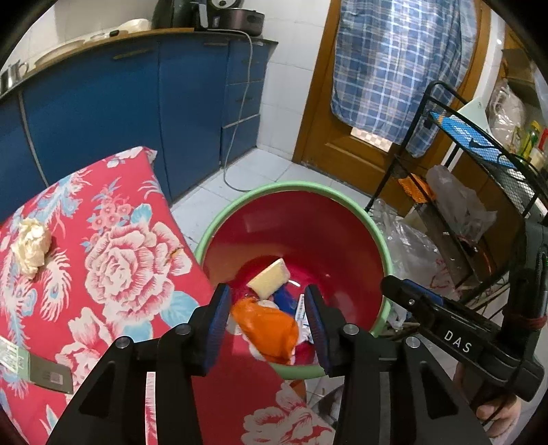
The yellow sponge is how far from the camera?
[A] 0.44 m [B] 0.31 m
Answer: A
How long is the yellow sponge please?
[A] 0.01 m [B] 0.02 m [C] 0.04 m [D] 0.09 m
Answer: D
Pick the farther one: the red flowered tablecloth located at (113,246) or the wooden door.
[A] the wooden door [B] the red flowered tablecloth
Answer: A
